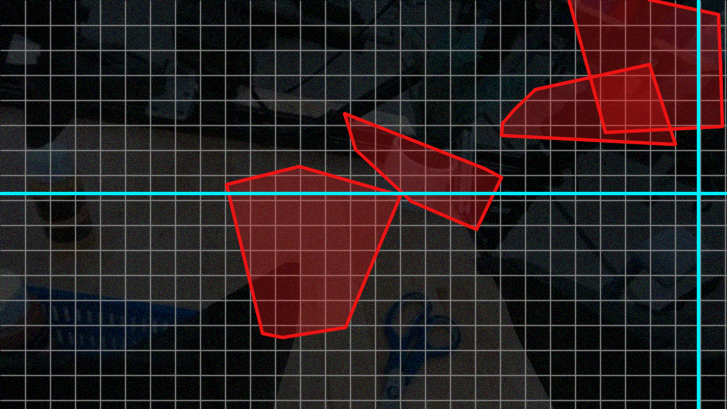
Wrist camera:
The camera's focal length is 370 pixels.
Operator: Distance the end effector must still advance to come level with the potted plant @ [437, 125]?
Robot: About 14.4in along the axis.
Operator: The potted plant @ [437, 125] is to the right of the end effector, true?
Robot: Yes.
